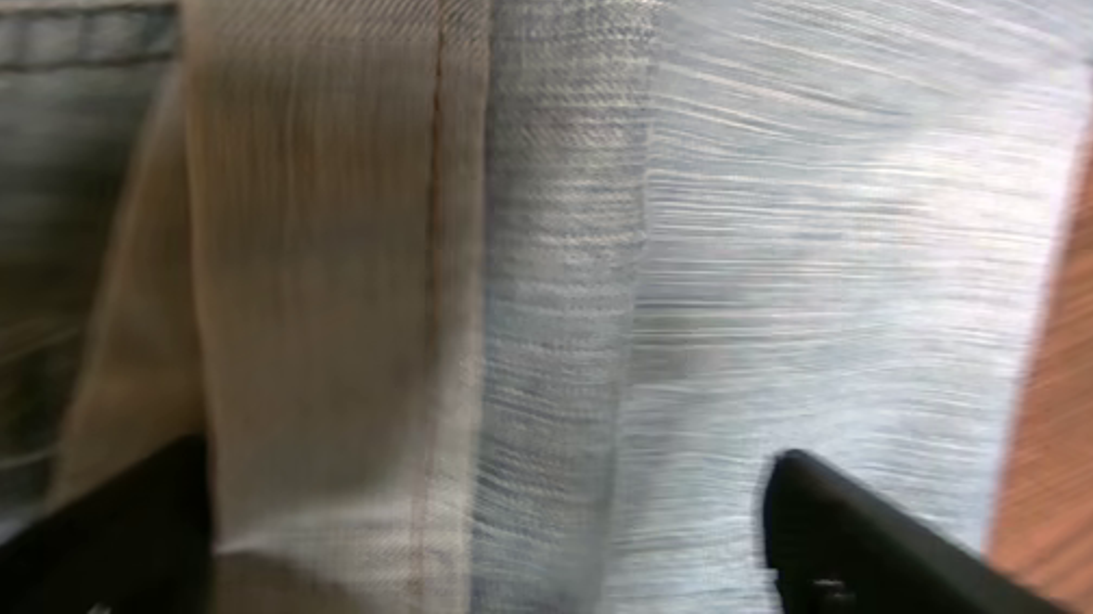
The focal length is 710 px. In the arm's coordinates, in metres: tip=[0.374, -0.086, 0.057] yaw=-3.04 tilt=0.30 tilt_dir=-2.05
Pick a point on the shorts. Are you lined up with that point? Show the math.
Shorts: at (777, 183)
Where the gripper would land: (473, 420)
Gap right in the image ~ 0.049 m
Gap up in the image ~ 0.037 m
Image right, in the arm's axes = (cos(yaw), sin(yaw)) = (cos(-3.04), sin(-3.04)) = (-0.995, -0.101)
Image up, in the arm's axes = (-sin(yaw), cos(yaw)) = (0.101, -0.995)
Move = gap right * image right + gap up * image up = 0.049 * (-0.995, -0.101) + 0.037 * (0.101, -0.995) = (-0.045, -0.042) m
Target = tip + move = (0.374, -0.086) + (-0.045, -0.042) = (0.329, -0.128) m
Length of the move = sqrt((-0.045)**2 + (-0.042)**2) = 0.062 m
Lined up (within 0.02 m)? 0.062 >= 0.02, so no
